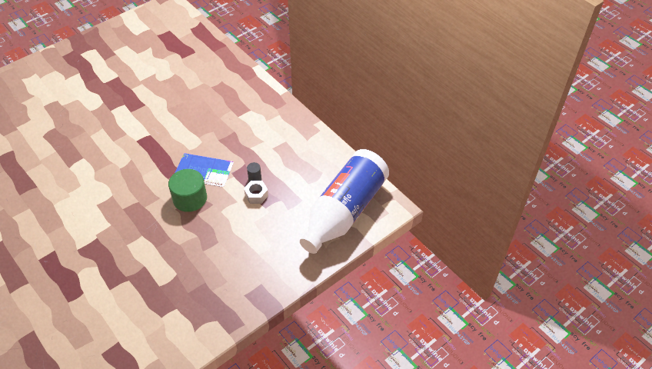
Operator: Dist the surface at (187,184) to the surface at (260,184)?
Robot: 11.3 centimetres
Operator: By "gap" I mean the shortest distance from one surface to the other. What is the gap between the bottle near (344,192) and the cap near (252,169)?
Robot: 11.1 centimetres
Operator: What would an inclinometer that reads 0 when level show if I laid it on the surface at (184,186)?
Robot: 0°
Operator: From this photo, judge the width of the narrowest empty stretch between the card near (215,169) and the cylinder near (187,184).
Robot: 0.6 centimetres
